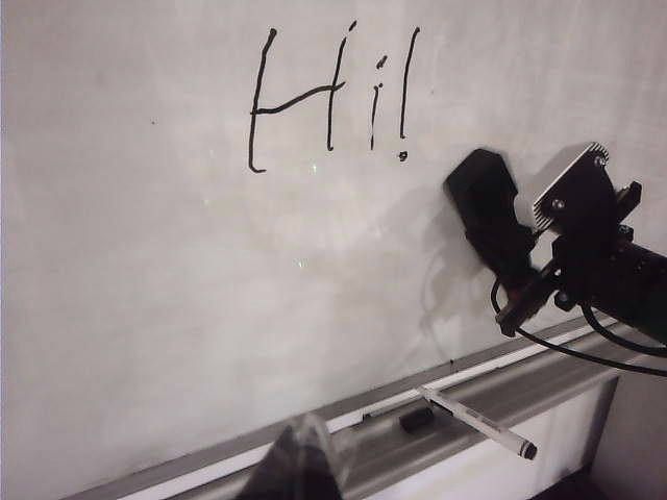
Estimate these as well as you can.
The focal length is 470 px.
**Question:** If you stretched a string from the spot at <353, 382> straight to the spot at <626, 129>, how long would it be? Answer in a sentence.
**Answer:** It's about 39.4 centimetres.

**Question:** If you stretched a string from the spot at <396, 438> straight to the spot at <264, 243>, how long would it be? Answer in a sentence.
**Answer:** It's about 24.5 centimetres.

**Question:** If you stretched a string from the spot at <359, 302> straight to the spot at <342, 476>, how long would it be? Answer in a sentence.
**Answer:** It's about 15.5 centimetres.

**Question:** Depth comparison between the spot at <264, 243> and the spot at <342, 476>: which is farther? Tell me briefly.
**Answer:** the spot at <342, 476>

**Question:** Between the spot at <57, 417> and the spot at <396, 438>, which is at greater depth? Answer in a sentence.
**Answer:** The spot at <396, 438> is the farther one.

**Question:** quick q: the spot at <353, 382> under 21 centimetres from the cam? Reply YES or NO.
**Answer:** NO

